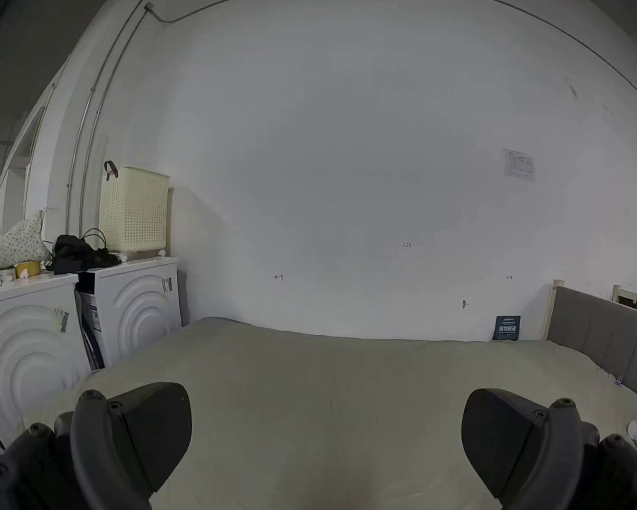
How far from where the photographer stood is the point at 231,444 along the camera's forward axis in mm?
410

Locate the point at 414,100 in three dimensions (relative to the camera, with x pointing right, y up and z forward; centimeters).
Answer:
(50.0, 84.3, 106.7)

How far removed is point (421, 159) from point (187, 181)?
1.339m

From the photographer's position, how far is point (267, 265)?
125.5 centimetres

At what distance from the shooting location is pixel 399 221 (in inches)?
44.27

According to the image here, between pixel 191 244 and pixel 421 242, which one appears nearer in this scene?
pixel 421 242

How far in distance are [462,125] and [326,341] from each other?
1.326 metres

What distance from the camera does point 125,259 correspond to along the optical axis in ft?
3.222

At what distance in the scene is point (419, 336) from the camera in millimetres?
1127

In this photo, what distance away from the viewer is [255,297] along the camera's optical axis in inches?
50.29

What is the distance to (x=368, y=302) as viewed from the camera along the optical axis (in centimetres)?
116.8

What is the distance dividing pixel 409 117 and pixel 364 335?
116.5cm

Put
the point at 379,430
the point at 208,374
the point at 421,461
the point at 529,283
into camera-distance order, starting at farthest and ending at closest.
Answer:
the point at 529,283 → the point at 208,374 → the point at 379,430 → the point at 421,461

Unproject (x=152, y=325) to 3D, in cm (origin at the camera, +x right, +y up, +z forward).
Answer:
(-84.8, -33.7, 100.5)

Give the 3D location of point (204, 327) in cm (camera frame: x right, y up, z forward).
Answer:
(-59.1, -36.1, 112.3)

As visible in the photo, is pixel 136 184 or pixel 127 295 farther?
pixel 136 184

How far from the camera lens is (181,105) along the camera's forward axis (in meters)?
1.313

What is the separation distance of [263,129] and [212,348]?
3.716 ft

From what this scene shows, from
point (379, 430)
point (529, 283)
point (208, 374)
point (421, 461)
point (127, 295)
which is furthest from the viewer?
point (529, 283)

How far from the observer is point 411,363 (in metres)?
0.841

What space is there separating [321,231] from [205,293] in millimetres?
783

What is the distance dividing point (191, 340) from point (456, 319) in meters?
1.304

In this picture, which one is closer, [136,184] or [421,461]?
[421,461]
